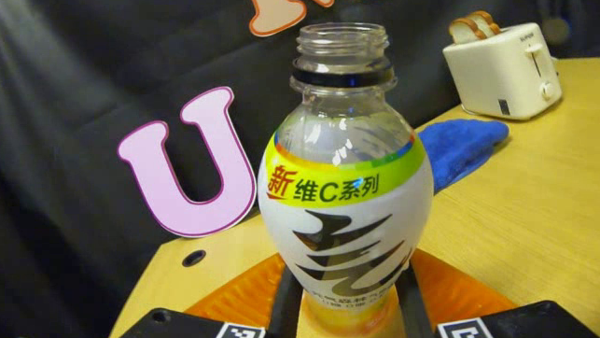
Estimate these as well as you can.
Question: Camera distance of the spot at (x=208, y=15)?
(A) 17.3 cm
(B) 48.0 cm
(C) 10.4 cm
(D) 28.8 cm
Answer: B

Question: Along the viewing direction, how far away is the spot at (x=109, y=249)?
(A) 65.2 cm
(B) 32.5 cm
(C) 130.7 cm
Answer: A

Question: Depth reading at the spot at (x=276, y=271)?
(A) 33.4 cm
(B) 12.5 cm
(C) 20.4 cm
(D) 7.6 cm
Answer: B

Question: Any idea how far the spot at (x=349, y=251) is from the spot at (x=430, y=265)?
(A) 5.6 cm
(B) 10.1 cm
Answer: A

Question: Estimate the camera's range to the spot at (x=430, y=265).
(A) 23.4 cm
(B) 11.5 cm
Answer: B

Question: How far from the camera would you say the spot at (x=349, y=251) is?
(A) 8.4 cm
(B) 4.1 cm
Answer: A

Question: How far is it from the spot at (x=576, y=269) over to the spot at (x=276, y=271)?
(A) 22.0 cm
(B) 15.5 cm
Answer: A

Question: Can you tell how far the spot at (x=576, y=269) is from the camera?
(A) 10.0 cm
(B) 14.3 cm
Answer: B

